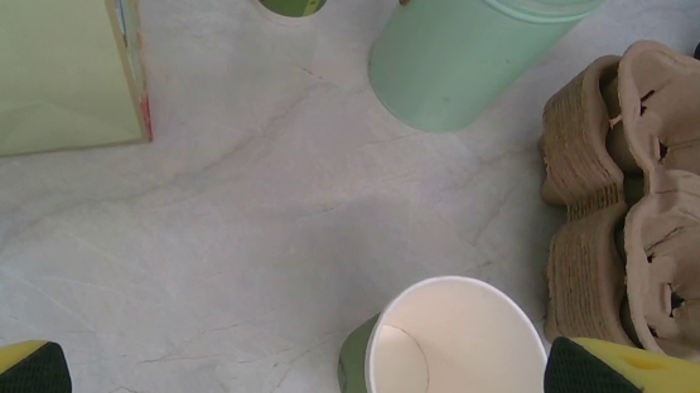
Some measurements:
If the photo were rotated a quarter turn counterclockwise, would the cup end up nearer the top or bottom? top
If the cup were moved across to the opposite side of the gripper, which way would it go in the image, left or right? left
